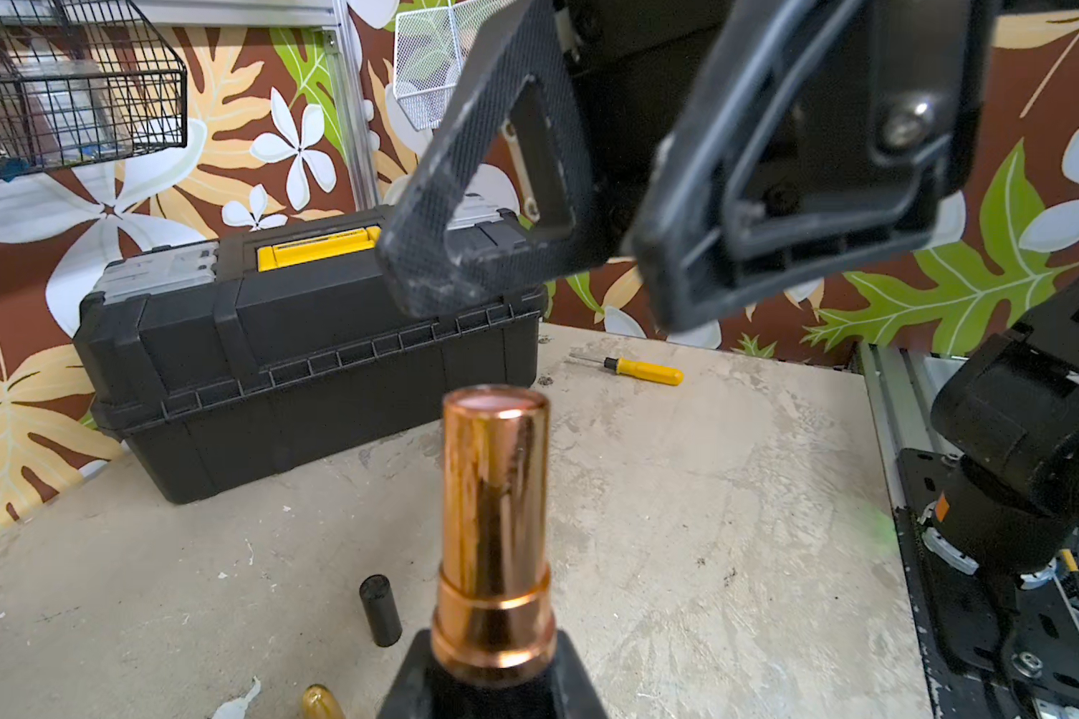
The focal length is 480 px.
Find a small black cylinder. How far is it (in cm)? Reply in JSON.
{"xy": [379, 610], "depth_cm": 31.3}
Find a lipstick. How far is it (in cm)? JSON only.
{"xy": [494, 515], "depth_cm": 6.6}
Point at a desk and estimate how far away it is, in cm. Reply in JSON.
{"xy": [742, 530], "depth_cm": 38.8}
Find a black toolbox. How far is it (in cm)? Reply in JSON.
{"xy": [296, 364], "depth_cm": 42.5}
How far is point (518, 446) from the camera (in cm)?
6.5
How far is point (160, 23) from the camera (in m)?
0.504
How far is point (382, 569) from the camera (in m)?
0.382
